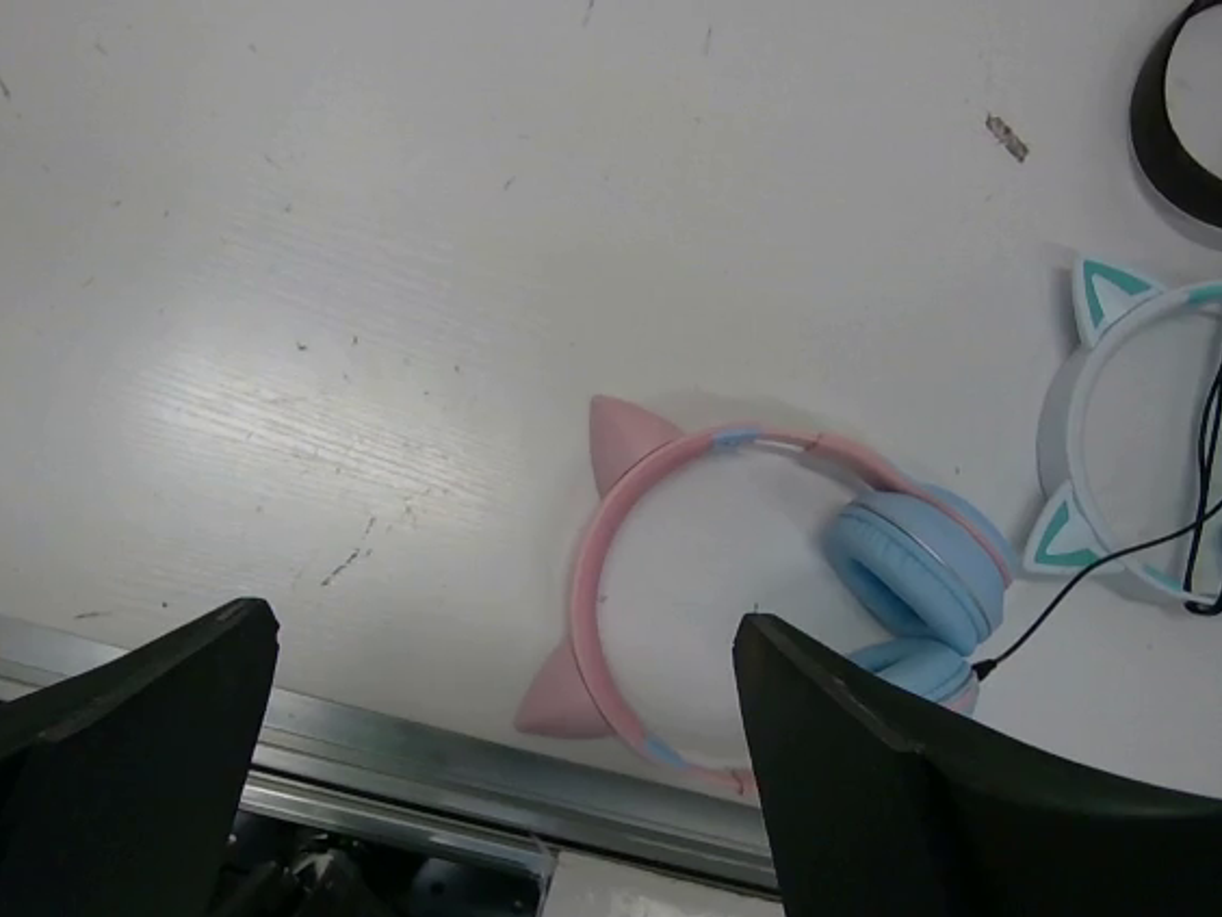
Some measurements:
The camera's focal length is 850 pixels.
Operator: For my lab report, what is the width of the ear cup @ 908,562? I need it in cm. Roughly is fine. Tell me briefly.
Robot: roughly 8 centimetres
